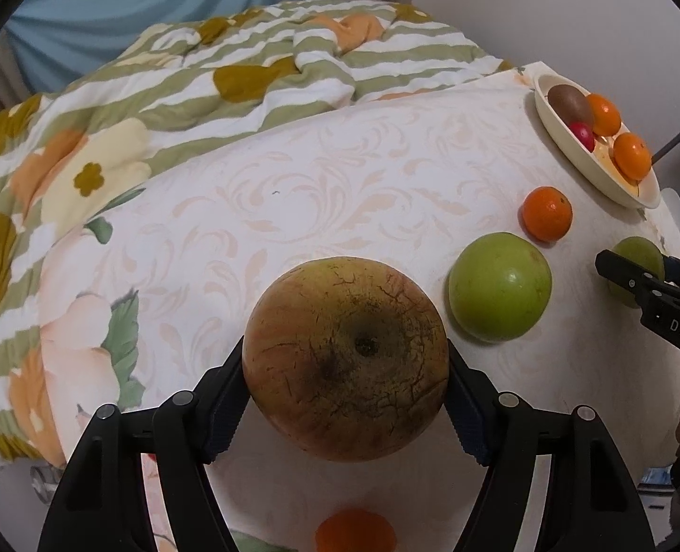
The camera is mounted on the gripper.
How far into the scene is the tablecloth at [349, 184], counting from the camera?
17.2cm
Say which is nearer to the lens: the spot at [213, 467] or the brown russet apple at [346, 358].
the brown russet apple at [346, 358]
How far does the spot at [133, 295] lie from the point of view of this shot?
14.1cm
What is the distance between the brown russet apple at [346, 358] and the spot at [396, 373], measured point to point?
1.5cm
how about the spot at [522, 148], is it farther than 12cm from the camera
yep
